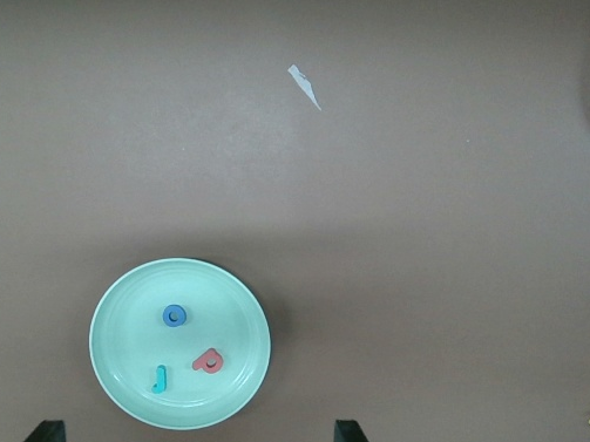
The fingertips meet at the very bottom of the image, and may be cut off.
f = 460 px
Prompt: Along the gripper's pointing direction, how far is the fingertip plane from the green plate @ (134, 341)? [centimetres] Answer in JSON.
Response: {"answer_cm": 34.2}

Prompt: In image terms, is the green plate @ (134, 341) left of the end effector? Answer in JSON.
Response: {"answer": true}

